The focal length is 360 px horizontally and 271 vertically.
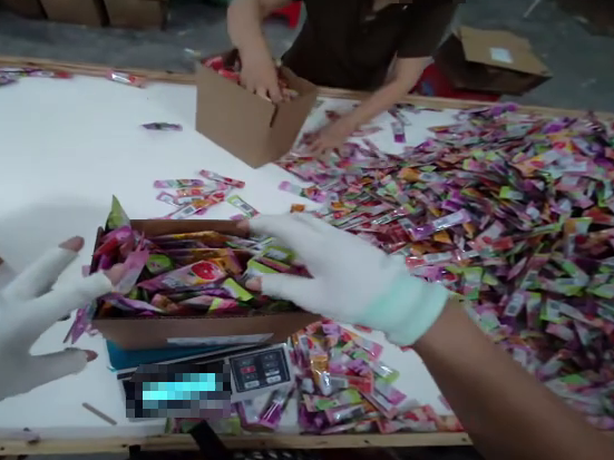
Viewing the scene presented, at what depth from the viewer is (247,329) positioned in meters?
0.419

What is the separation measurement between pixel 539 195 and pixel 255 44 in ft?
2.348

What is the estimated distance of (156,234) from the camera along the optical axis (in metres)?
0.369

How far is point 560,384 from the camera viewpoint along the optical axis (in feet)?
2.542

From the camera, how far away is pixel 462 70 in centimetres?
161.3

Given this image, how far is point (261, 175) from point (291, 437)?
28.97 inches

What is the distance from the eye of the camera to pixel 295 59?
1157mm

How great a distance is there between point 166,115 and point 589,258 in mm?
1071

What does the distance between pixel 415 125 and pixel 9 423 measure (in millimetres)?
1383

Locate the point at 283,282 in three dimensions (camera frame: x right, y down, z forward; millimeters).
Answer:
(-18, 52, 262)

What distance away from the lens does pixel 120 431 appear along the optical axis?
18.14 inches

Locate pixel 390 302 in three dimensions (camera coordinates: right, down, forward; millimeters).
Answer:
(51, 61, 233)

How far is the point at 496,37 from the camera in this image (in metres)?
1.626

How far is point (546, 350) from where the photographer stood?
0.833 m

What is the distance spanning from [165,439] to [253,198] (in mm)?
659

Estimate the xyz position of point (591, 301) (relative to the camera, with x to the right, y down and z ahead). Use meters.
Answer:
(0.563, 0.203, 0.852)

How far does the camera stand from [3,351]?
16.5 cm
